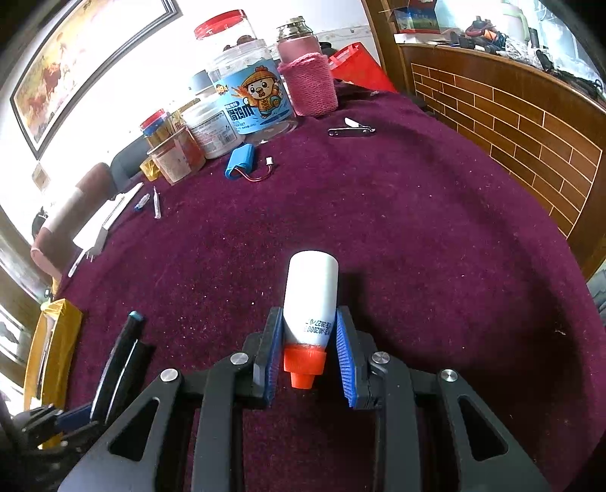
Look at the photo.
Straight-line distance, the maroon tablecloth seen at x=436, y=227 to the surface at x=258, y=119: 28 cm.
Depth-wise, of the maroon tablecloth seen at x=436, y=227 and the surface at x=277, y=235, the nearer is the maroon tablecloth seen at x=436, y=227.
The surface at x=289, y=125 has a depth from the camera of 32 cm.
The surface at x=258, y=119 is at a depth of 29 cm.
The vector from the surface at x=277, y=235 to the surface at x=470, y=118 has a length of 88 cm.
